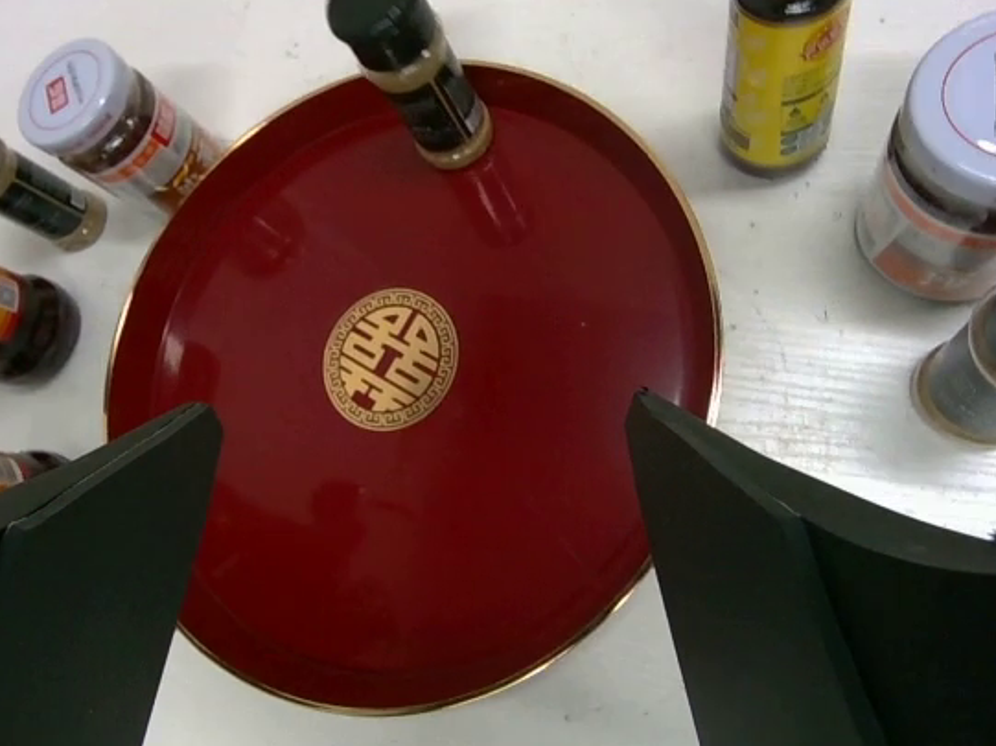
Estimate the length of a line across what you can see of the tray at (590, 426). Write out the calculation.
Real span ≈ 29.5 cm
Opposite edges: (215, 660), (610, 114)
Span in pixels = √((610 - 215)² + (660 - 114)²) = 674 px
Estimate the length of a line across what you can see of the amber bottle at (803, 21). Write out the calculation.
Real span ≈ 3.8 cm
Opposite edges: (729, 9), (845, 29)
Span in pixels = √((845 - 729)² + (29 - 9)²) = 118 px
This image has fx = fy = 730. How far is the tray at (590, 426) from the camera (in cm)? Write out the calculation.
Distance = focal length · real span / span in pixels = 730 · 29.5 / 674 = 32.0 cm
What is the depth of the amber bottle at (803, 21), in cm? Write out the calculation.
Distance = focal length · real span / span in pixels = 730 · 3.8 / 118 = 23.5 cm
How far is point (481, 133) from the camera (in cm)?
35.5
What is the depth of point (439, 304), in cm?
34.9
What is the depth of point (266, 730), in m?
0.318
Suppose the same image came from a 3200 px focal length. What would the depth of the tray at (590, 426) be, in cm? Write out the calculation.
Distance = focal length · real span / span in pixels = 3200 · 29.5 / 674 = 140.1 cm
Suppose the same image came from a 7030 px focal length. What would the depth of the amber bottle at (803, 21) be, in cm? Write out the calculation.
Distance = focal length · real span / span in pixels = 7030 · 3.8 / 118 = 226.4 cm
